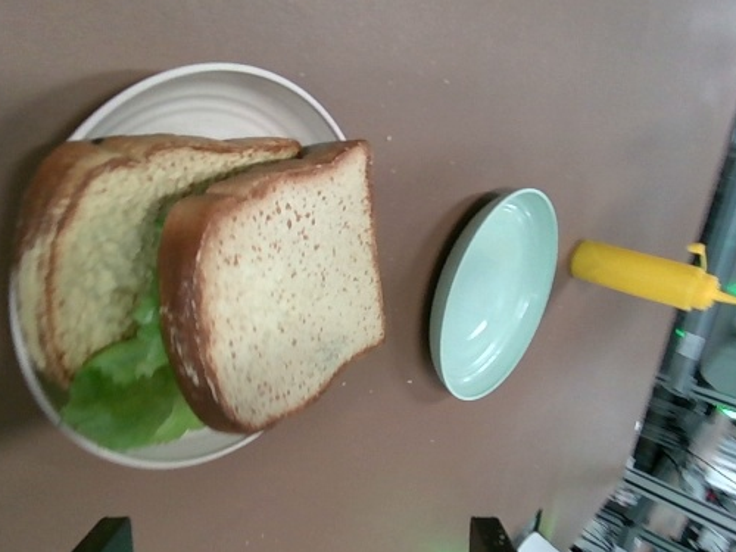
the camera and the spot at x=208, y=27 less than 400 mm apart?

Yes.

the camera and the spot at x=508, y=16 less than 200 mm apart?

No.

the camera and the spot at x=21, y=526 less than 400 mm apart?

Yes.

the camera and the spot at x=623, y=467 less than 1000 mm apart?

No.

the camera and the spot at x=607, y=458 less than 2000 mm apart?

Yes.

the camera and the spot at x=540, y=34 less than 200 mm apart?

No.

